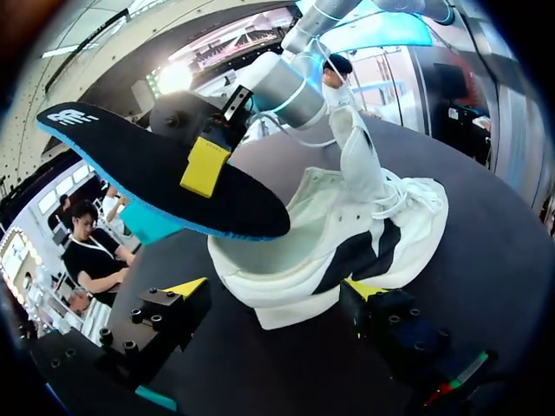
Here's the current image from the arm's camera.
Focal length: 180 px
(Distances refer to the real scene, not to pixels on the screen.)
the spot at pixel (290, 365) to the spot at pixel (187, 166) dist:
19.7 centimetres.
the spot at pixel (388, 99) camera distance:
202.2 centimetres.
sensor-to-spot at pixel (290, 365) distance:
13.6 centimetres.
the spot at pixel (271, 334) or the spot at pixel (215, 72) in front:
The spot at pixel (271, 334).
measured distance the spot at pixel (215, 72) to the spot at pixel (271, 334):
697.6 centimetres.
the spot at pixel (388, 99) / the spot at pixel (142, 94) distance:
720.3 centimetres.
